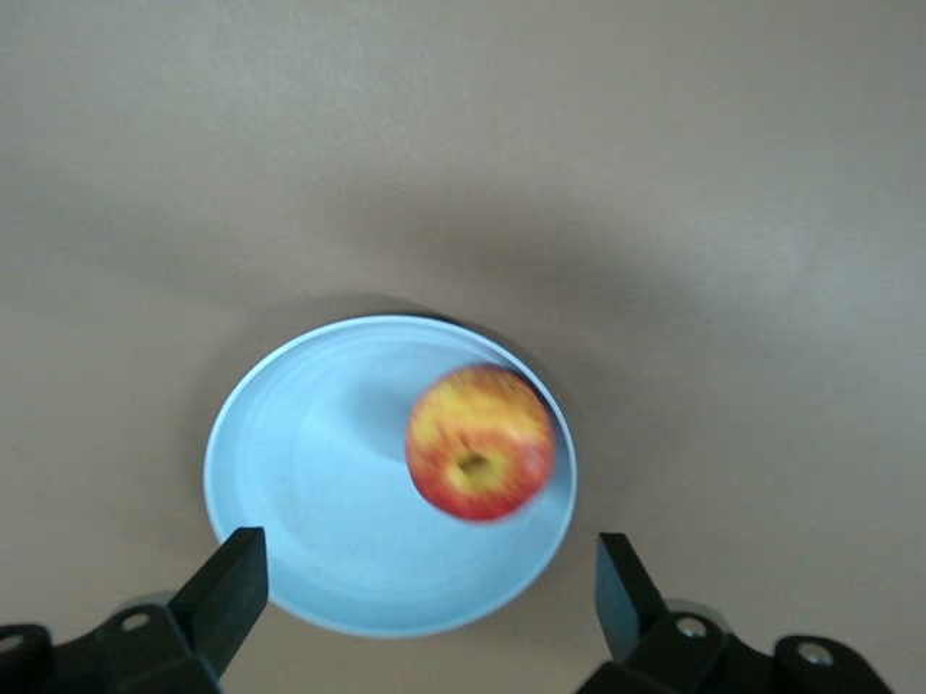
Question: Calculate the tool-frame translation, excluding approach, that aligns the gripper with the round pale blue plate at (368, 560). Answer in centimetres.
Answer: Left by 5.1 cm, then down by 7.9 cm

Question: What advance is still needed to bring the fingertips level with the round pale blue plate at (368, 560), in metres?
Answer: 0.171 m

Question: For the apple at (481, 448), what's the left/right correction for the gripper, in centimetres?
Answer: Right by 1.6 cm

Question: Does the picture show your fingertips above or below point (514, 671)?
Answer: Above

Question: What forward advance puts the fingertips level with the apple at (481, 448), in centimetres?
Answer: 9.5 cm

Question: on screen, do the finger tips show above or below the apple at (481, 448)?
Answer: Below

